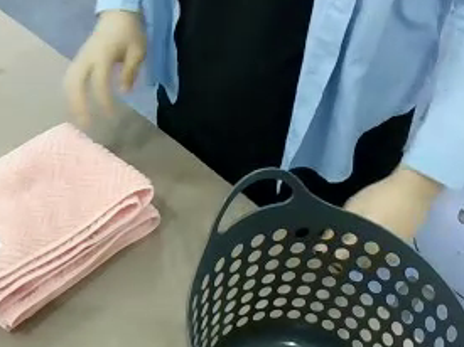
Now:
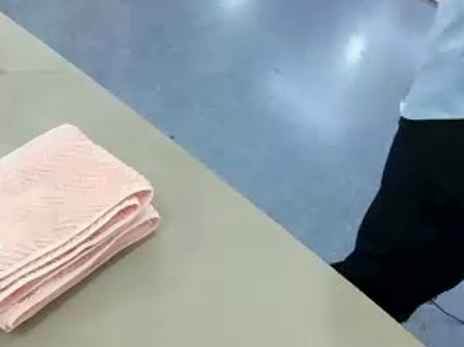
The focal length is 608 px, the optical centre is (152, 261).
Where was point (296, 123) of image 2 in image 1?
hidden
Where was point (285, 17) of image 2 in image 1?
hidden
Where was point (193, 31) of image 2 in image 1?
hidden
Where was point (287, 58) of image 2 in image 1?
hidden
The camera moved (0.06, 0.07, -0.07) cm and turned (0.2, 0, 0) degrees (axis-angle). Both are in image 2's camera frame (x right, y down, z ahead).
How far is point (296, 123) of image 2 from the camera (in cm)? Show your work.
Same point in image 1: hidden, so can't triangulate
Depth ≈ 218.2 cm
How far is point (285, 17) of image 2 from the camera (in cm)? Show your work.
Same point in image 1: hidden, so can't triangulate
Depth ≈ 262.1 cm
